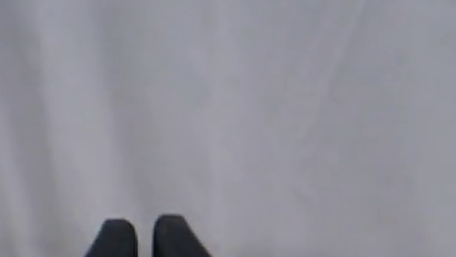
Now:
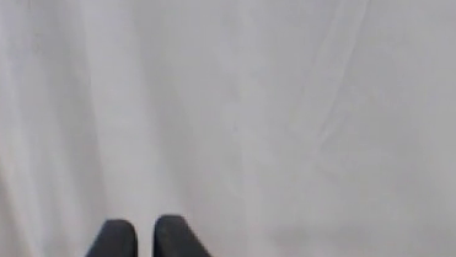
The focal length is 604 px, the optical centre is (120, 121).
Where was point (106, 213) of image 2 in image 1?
[57, 212]
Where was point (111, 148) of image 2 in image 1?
[64, 143]
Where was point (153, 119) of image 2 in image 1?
[112, 116]
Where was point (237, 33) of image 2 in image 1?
[212, 29]
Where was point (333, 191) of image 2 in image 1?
[305, 207]
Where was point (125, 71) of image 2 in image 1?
[83, 61]
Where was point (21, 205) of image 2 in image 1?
out of view
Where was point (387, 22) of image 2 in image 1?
[382, 31]
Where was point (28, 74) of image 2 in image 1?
out of view
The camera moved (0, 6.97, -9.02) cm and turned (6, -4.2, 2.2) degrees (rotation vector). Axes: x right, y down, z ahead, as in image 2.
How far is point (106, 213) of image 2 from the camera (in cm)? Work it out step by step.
In image 1: (57, 212)
Lens distortion: small
With the camera's turn undone = (57, 212) rotated by (-6, 4.2, -2.2) degrees = (105, 279)
Disparity in y = 279 - 213 = 66 px
Pixels from centre = 279 - 121 = 158 px
Depth = (focal length * move down - pixels from centre * move ahead) / disparity = (604 * 6.97 - 158 * (-9.02)) / 66 = (4209.88 - (-1425.16)) / 66 = 5635.04 / 66 = 85.4 cm
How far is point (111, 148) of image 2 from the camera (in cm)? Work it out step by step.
In image 1: (64, 143)
Lens distortion: small
With the camera's turn undone = (64, 143) rotated by (-6, 4.2, -2.2) degrees = (110, 208)
Disparity in y = 208 - 148 = 60 px
Pixels from centre = 208 - 121 = 87 px
Depth = (focal length * move down - pixels from centre * move ahead) / disparity = (604 * 6.97 - 87 * (-9.02)) / 60 = (4209.88 - (-784.74)) / 60 = 4994.62 / 60 = 83.2 cm
